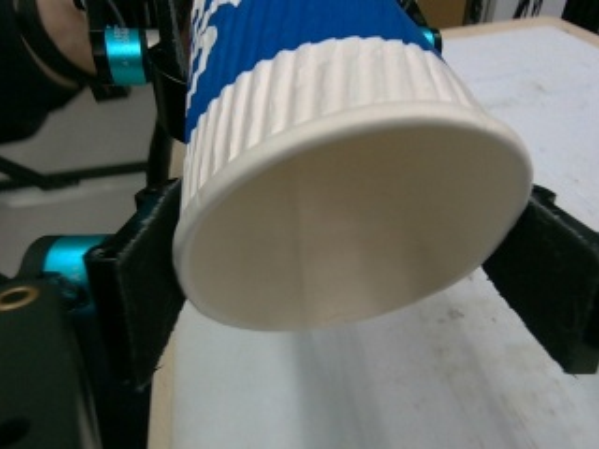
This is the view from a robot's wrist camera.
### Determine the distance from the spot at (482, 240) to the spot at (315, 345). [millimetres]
Roughly 154mm

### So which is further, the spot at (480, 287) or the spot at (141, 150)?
The spot at (141, 150)

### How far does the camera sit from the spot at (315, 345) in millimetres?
Roughly 226mm

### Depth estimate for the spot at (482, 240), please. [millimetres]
Roughly 90mm

